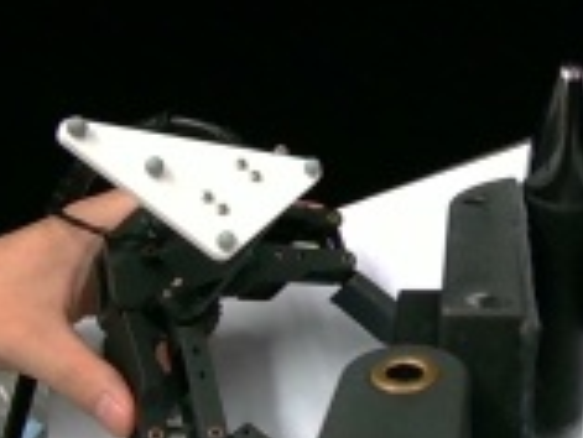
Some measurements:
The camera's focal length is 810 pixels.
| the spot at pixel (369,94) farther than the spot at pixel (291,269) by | 68.1 cm |
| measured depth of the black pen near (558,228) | 8.9 cm |
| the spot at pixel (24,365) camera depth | 34.8 cm |
